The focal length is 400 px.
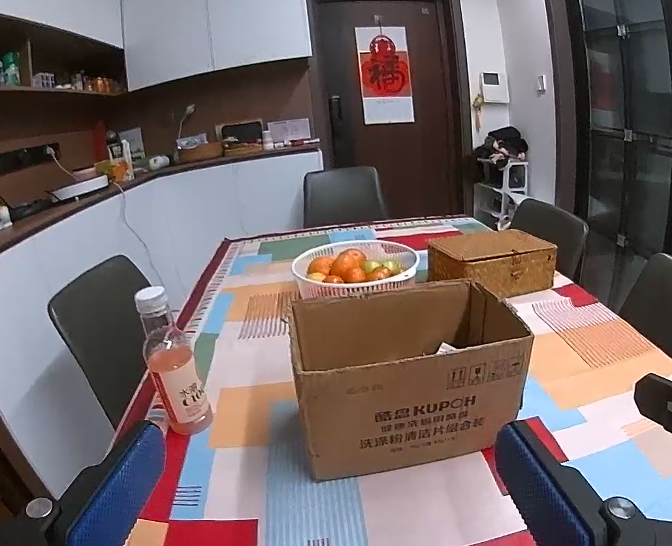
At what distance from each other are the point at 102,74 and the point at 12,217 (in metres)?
1.272

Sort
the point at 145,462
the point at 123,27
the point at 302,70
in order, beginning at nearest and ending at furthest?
1. the point at 145,462
2. the point at 123,27
3. the point at 302,70

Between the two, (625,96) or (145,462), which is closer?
(145,462)

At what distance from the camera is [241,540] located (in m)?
0.319

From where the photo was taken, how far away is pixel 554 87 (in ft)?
5.736

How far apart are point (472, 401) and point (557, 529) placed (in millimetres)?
317

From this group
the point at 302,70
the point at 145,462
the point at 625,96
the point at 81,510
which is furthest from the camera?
the point at 302,70

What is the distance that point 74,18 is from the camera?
4.034 ft

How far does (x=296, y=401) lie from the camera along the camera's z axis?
20.69 inches

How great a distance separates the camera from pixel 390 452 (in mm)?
379

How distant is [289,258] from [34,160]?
1362 mm

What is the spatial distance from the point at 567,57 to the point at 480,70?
2.269ft

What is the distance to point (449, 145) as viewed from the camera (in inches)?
101.24

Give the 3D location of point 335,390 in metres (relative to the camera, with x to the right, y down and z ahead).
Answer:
(0.000, 0.102, 0.338)

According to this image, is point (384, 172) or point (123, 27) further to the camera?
point (384, 172)

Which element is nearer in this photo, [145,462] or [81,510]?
[81,510]

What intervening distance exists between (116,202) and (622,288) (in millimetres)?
2341

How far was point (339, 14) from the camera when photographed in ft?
7.269

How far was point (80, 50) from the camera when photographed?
1.478 m

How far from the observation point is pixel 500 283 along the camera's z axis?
2.420 feet

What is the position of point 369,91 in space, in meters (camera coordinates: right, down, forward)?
(0.220, -1.177, 2.413)

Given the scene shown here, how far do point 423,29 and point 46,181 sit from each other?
2390 mm

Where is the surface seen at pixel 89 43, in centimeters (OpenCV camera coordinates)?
(-116.0, -113.8, 143.1)
